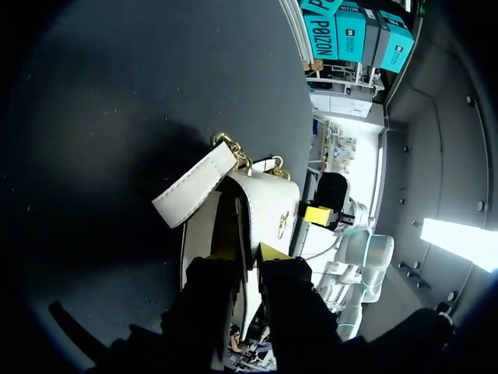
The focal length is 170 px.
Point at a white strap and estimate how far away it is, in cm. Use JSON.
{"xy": [180, 200], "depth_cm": 7.4}
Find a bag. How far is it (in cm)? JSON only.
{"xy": [265, 196], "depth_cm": 12.5}
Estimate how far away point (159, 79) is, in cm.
7.2
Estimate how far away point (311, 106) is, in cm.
67.4
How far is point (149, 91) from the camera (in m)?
0.069
